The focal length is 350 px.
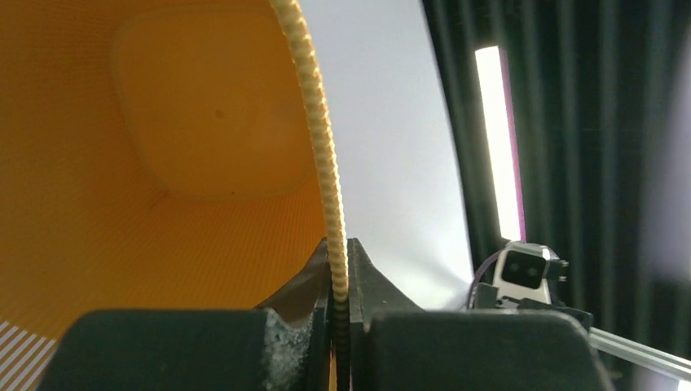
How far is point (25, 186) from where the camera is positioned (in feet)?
0.545

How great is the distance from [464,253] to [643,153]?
75.45 inches

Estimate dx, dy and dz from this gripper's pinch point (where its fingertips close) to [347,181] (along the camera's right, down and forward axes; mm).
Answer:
(2, -54, 537)

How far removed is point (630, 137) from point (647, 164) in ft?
0.653

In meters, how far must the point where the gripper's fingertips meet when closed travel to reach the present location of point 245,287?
0.083

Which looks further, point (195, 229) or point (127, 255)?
point (195, 229)

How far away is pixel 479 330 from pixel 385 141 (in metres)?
0.730

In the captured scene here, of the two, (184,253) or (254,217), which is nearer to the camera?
(184,253)

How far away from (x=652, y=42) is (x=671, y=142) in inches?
23.04

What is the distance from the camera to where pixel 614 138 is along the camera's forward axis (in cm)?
223.4

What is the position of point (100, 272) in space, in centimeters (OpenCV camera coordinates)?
(-13.4, 4.0, 18.8)

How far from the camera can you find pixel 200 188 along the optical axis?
250 millimetres

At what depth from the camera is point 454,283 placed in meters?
1.018

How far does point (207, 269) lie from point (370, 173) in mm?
544

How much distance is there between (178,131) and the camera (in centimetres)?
23.7

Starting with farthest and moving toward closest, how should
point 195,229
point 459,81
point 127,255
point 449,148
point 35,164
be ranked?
point 459,81 > point 449,148 > point 195,229 > point 127,255 > point 35,164

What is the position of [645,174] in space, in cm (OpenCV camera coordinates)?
(189.5, -15.7, 219.8)

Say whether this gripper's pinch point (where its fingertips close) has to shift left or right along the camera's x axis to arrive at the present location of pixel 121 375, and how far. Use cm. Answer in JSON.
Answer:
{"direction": "left", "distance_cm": 1.7}

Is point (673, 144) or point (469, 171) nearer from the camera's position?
point (673, 144)

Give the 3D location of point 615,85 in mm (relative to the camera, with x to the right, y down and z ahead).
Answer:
(1630, -695, 2103)

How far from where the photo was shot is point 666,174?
211.7cm

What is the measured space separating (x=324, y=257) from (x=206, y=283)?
115 millimetres

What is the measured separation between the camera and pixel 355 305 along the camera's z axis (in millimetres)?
79

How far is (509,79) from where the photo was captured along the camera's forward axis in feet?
8.380

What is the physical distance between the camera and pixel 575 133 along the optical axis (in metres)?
2.396

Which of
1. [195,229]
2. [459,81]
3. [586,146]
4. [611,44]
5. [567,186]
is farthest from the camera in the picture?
[459,81]

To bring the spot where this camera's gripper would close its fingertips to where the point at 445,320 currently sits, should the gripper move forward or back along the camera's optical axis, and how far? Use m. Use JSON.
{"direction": "back", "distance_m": 0.116}
